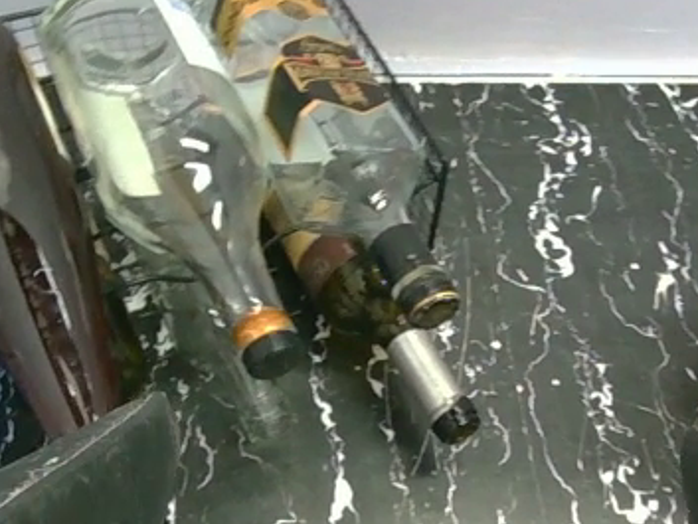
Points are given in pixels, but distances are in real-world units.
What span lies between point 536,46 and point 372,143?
350mm

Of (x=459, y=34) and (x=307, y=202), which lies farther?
(x=459, y=34)

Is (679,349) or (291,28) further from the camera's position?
(679,349)

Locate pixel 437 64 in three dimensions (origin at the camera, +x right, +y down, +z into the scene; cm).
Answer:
(7.8, -16.9, 73.9)

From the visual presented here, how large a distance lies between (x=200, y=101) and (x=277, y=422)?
18.6 centimetres

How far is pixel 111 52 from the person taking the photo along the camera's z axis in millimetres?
470

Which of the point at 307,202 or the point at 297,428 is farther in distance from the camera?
the point at 297,428

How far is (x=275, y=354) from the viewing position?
0.400 m

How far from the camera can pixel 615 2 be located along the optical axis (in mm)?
718

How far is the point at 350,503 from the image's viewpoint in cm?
52.4

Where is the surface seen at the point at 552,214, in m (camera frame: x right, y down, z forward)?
(0.161, -0.037, 0.664)

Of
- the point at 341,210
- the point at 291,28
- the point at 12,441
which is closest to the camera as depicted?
the point at 341,210

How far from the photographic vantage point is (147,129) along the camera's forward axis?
1.473 ft

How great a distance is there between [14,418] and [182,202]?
20.4 cm

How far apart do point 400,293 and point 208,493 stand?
19.2 centimetres

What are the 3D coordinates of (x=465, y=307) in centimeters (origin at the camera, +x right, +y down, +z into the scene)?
(8.5, 3.3, 61.0)

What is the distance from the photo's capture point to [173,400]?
1.824ft

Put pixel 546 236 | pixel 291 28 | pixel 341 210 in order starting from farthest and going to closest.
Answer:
pixel 546 236 > pixel 291 28 > pixel 341 210

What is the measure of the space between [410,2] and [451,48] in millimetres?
60

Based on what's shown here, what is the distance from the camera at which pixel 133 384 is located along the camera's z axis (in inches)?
20.14

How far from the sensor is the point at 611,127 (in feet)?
2.368

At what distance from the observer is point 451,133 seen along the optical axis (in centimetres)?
70.4

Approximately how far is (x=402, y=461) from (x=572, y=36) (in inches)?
16.39
